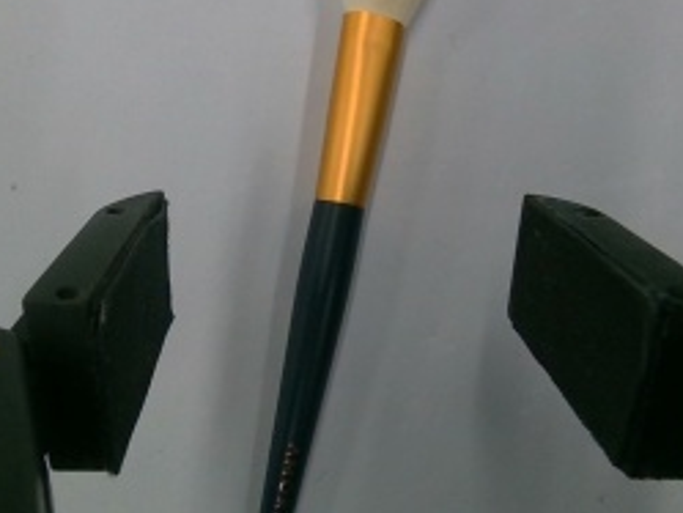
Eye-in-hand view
How far does point (x=163, y=130) lie from the point of view of this shot?
Answer: 0.153 m
how far away is point (x=486, y=67) from the camera in this shot
Answer: 0.157 m
Is point (x=64, y=407) nearer the camera than point (x=634, y=61), or is it the reverse?
Answer: Point (x=64, y=407)
